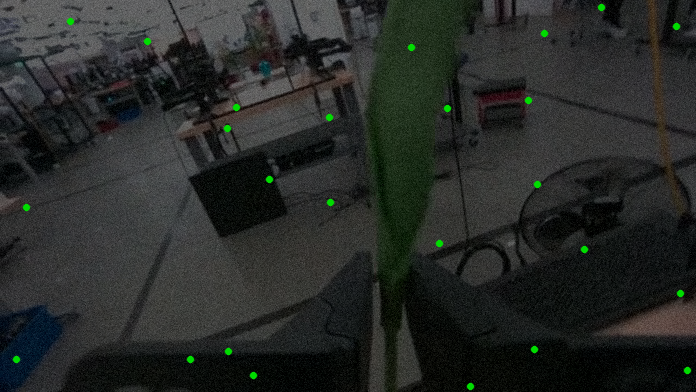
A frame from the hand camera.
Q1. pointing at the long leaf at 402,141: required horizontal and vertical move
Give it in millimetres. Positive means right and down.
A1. (2, -40)

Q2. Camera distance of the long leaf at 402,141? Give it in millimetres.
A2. 84

